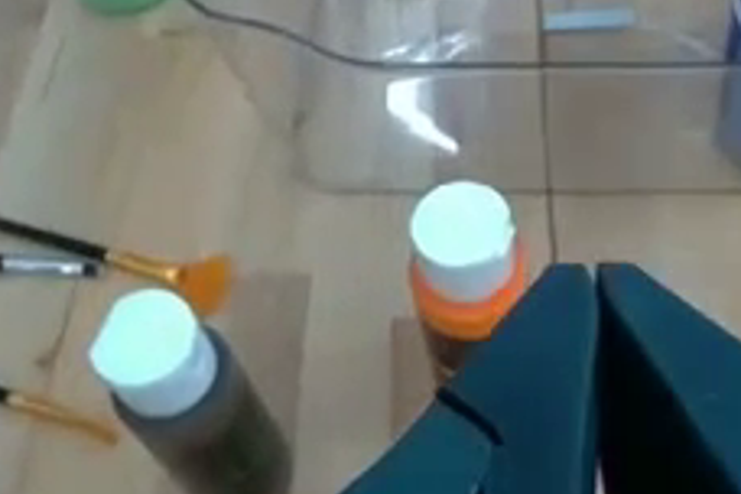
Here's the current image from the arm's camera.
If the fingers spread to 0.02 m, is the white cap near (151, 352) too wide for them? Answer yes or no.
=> yes
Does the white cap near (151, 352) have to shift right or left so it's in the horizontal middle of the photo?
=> right
